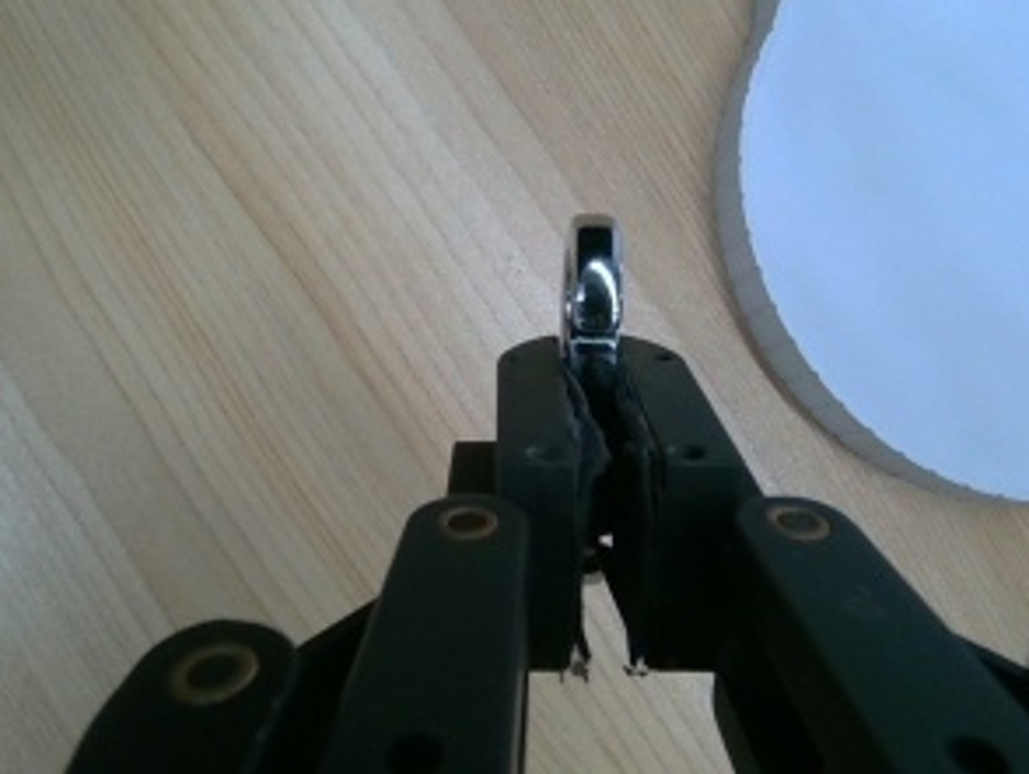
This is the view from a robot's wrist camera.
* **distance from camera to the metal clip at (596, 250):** 9.8 centimeters
